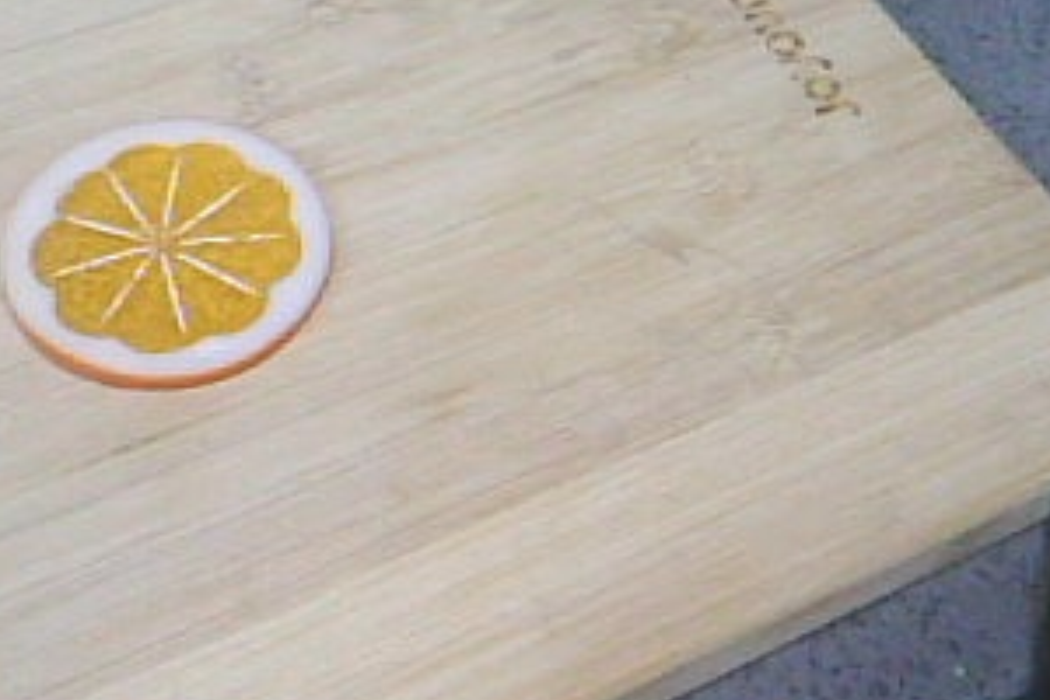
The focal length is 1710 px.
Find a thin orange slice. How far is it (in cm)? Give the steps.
Pixel: (166, 253)
Edges: (1, 253), (330, 253)
Apparent span = 330 - 1 = 329 px
Actual span: about 5.7 cm
Distance = focal length * actual span / apparent span = 1710 * 5.7 / 329 = 29.6 cm
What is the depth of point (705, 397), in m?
0.298
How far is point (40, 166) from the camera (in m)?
0.317
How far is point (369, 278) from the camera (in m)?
0.308
